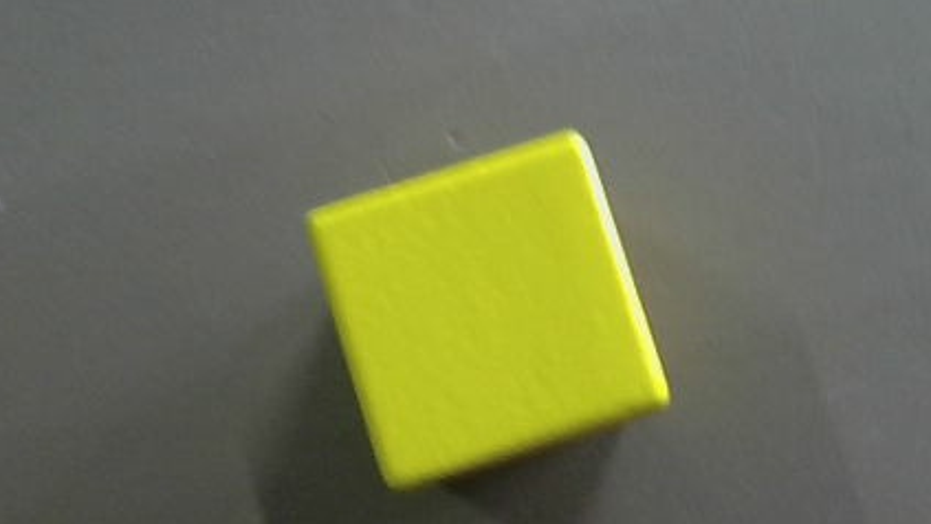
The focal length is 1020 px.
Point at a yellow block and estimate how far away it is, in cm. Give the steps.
Position in the image: (478, 285)
Endpoints: (346, 353), (625, 266)
Size in the image = √((625 − 346)² + (353 − 266)²) = 292 px
True size ≈ 4.8 cm
Distance from the camera = focal length × true size / size in the image = 1020 × 4.8 / 292 = 16.8 cm
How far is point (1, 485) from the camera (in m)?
0.218
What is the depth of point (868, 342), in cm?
21.8
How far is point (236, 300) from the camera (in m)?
0.220
